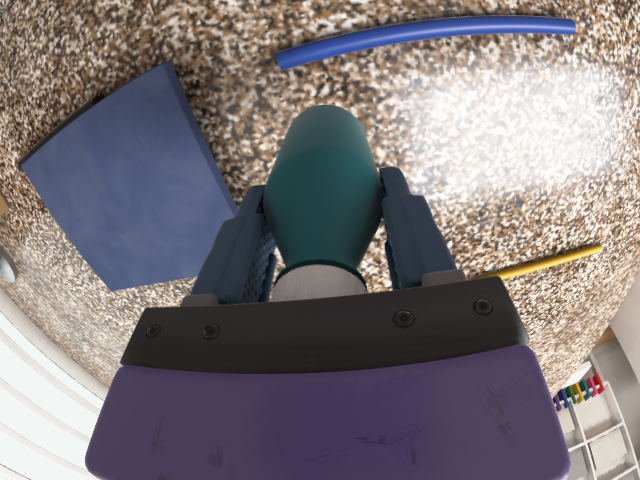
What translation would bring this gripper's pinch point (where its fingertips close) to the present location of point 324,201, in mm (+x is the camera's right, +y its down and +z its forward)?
(-2, 7, -45)

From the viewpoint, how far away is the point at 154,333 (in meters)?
0.07

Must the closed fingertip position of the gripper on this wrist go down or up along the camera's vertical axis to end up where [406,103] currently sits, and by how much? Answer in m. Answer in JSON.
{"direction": "up", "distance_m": 0.110}

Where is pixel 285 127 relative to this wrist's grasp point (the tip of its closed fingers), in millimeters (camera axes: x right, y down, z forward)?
(-37, -90, 132)

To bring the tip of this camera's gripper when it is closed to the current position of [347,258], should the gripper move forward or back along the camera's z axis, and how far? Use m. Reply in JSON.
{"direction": "back", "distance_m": 0.055}

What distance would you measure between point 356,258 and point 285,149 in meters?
0.07

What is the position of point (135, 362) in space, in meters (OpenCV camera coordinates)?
(-0.045, 0.030, 0.061)

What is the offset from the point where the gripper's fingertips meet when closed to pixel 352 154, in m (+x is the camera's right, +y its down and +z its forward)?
(0.010, -0.015, -0.028)

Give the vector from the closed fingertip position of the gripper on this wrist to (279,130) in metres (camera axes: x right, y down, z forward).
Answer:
(-0.043, -0.087, 0.134)

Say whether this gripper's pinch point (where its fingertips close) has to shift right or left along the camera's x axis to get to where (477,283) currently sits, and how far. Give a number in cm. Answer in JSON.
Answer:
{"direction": "right", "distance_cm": 3.3}

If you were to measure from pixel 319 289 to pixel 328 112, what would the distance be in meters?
0.13

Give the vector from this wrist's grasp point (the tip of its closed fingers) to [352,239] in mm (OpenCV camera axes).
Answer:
(8, 20, -48)

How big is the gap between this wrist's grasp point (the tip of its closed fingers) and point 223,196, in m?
0.17

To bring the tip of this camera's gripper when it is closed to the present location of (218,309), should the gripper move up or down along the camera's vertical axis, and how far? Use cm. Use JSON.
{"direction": "down", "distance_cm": 3.7}

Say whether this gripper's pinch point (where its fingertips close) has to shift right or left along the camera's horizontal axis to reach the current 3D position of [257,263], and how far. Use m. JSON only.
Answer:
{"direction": "left", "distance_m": 0.028}

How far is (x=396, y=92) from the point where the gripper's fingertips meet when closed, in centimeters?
17.3

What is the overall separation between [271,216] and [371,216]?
4.0 centimetres

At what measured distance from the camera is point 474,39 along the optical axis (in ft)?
0.71

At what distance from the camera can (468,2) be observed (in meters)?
0.20

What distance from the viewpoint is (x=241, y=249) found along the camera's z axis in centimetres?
10.7
